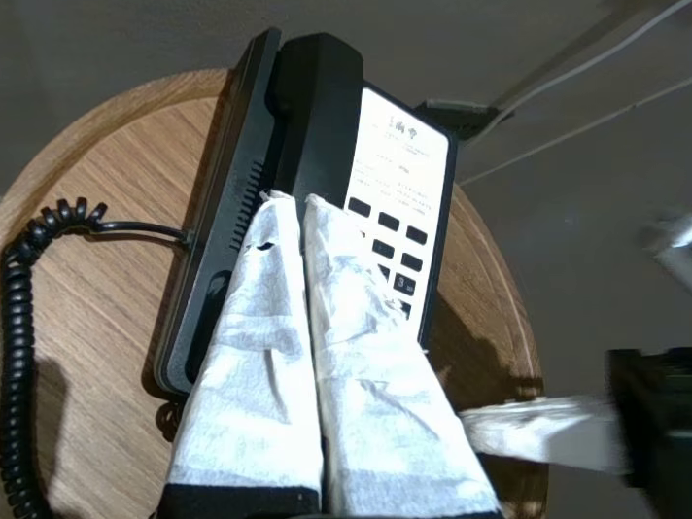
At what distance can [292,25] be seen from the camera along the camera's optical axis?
52.3 cm

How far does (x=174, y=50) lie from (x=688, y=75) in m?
0.715

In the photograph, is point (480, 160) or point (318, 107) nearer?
point (318, 107)

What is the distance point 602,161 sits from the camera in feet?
3.414

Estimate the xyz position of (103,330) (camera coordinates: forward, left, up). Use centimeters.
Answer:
(32.7, 13.0, -3.9)

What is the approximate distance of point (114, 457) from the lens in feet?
1.032

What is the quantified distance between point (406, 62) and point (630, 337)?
0.613 m

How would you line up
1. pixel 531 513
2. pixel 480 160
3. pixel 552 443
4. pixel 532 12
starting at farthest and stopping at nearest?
pixel 480 160 → pixel 532 12 → pixel 531 513 → pixel 552 443

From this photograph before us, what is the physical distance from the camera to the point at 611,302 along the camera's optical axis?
1059 millimetres

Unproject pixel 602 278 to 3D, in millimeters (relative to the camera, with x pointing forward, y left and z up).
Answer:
(1069, -389, -29)

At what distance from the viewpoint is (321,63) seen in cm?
33.9

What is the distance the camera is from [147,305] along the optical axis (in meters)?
0.345

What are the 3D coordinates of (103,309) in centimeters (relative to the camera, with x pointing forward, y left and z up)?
(32.9, 13.1, -2.7)

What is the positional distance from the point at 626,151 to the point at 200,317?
86.3cm

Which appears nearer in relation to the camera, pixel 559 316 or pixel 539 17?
pixel 539 17

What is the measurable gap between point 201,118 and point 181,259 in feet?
0.299

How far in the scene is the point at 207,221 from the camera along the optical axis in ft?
1.069

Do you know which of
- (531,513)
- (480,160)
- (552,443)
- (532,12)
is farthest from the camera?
(480,160)

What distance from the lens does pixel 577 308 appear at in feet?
3.645

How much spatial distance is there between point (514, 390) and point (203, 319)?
280 mm

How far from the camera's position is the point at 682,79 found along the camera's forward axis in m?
0.918

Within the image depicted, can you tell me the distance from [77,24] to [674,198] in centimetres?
83.2

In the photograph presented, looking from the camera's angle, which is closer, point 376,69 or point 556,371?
point 376,69
